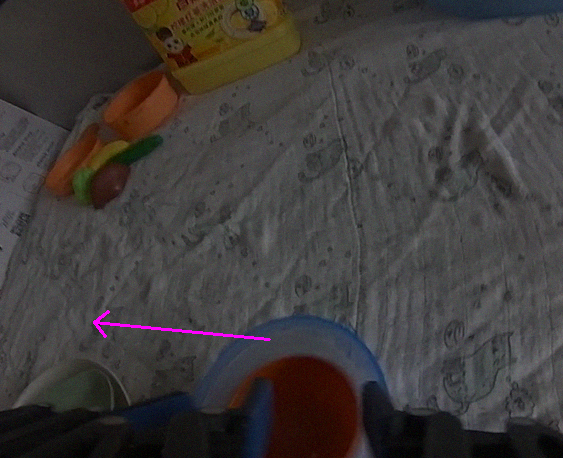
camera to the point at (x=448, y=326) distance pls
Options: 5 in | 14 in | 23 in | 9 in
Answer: 9 in
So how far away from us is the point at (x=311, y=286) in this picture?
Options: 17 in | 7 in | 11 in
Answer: 11 in
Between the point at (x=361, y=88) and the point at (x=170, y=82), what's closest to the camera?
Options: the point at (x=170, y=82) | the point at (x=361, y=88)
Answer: the point at (x=361, y=88)
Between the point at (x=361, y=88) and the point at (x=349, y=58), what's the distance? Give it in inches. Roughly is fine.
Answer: 2 in
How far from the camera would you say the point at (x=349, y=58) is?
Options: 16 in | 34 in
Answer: 16 in
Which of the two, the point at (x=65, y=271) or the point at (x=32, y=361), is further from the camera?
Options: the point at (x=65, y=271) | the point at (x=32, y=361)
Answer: the point at (x=65, y=271)
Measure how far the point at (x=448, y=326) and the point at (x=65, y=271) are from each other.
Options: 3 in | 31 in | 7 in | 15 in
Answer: 15 in
